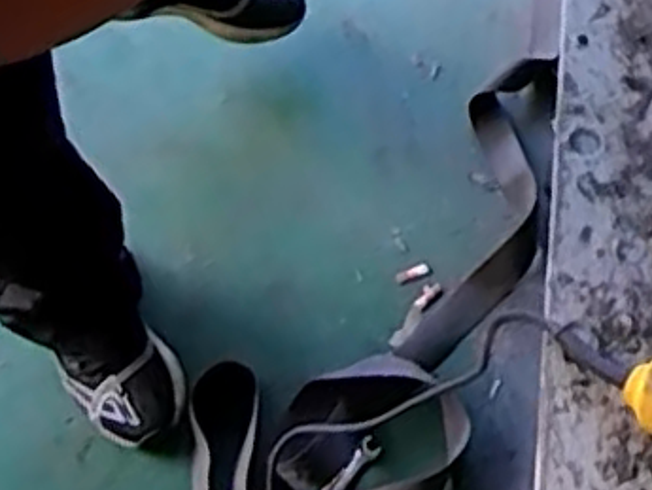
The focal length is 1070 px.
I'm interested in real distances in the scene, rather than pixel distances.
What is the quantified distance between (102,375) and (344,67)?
505mm

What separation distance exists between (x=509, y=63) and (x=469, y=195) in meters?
0.193

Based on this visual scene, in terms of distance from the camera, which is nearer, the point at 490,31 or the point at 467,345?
the point at 467,345

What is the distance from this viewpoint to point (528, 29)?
1.372 m

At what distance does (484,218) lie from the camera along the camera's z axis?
129.4cm

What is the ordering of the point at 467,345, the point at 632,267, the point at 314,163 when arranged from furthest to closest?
the point at 314,163 > the point at 467,345 > the point at 632,267

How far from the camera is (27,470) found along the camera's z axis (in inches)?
48.97

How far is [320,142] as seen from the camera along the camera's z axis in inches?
54.02

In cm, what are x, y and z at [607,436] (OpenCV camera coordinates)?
(17.0, 11.6, 64.1)

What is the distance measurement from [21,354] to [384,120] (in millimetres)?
521

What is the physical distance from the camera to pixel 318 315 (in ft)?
4.179

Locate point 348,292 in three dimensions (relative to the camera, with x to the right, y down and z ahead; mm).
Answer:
(28, 55, 1280)

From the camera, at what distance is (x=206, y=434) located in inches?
47.30

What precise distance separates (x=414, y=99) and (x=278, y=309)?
0.330 metres

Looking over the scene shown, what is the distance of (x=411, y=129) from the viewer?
53.69 inches

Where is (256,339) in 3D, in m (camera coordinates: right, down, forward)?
(-0.077, 0.107, 1.261)

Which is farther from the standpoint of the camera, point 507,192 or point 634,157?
point 507,192

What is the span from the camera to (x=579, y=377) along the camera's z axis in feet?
2.157

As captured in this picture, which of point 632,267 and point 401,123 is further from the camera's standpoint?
point 401,123

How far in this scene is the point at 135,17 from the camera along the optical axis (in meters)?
1.390

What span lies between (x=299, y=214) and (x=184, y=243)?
14.2cm

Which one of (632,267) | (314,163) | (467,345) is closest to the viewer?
(632,267)

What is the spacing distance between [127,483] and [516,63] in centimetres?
68.5
